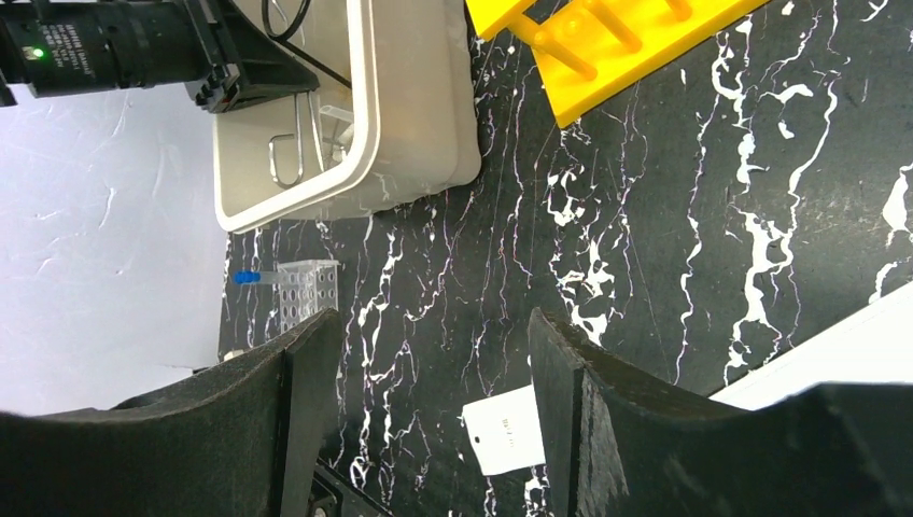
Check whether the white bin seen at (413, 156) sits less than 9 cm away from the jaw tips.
No.
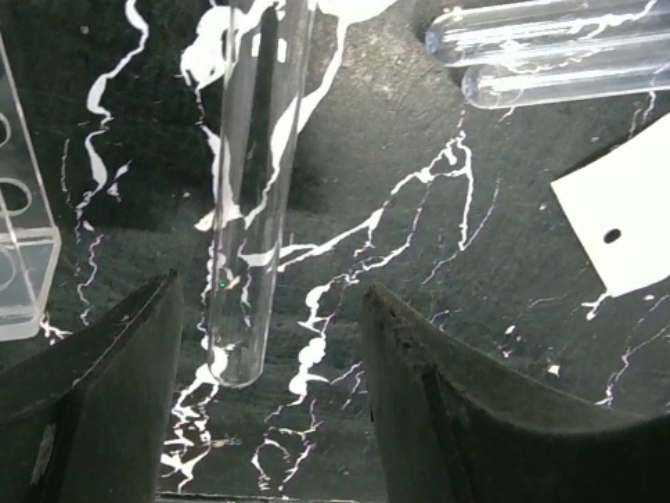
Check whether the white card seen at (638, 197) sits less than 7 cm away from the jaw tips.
No.
